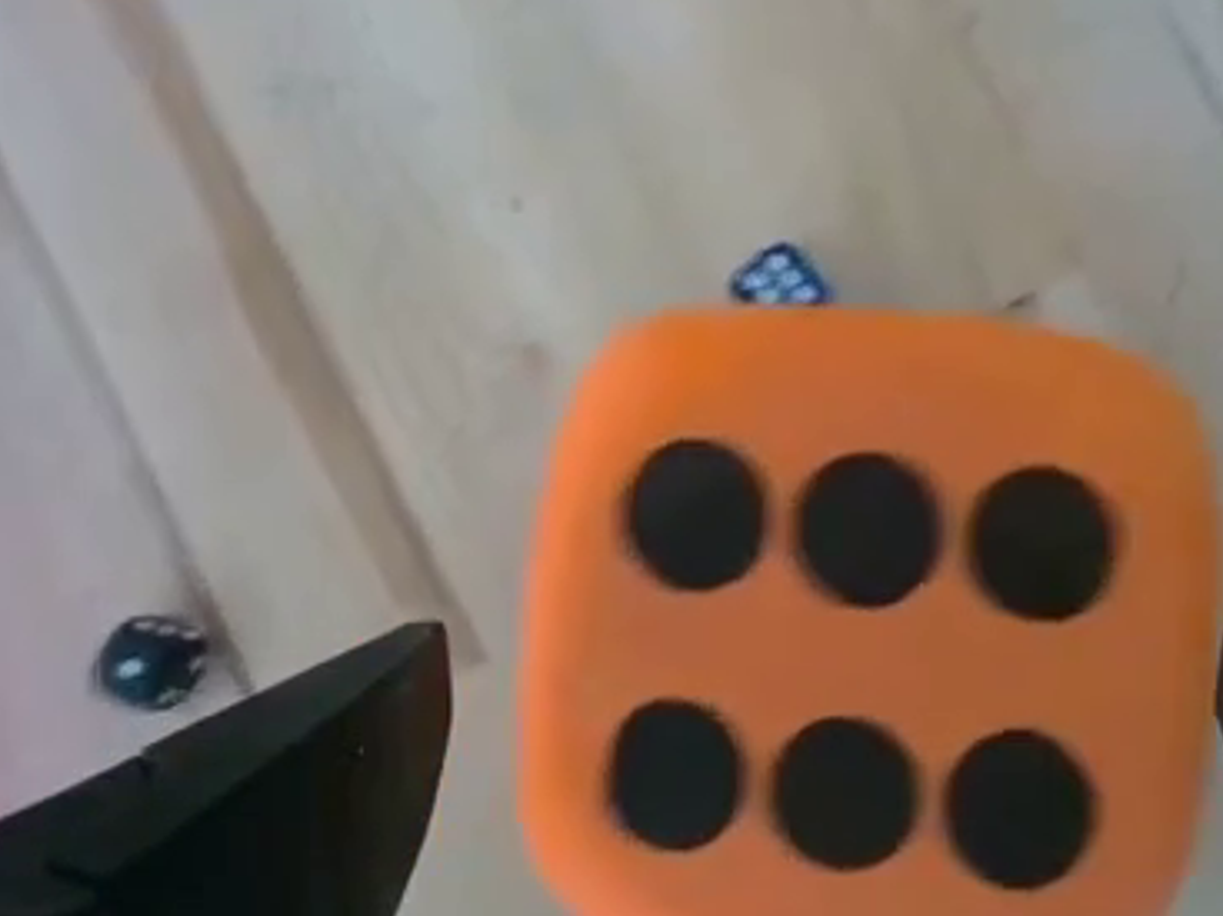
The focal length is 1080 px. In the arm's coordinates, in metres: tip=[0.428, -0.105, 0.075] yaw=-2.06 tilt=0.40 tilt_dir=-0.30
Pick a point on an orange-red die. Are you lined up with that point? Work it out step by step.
Orange-red die: pixel (858, 664)
Where the gripper would land: (845, 652)
Error right in the picture ≈ 0.001 m
Error up in the picture ≈ -0.002 m
Picture right, in the arm's axes = (cos(yaw), sin(yaw)) = (cos(-2.06), sin(-2.06)) = (-0.470, -0.883)
Picture up, in the arm's axes = (-sin(yaw), cos(yaw)) = (0.883, -0.470)
Move = error right × picture right + error up × picture up = 0.001 × (-0.470, -0.883) + (-0.002) × (0.883, -0.470) = (-0.002, 0.000) m
Goal = tip + move = (0.428, -0.105) + (-0.002, 0.000) = (0.426, -0.105) m
Length of the move = √((-0.002)² + 0.000²) = 0.002 m
Lined up (within 0.02 m)? 0.002 < 0.02, so yes
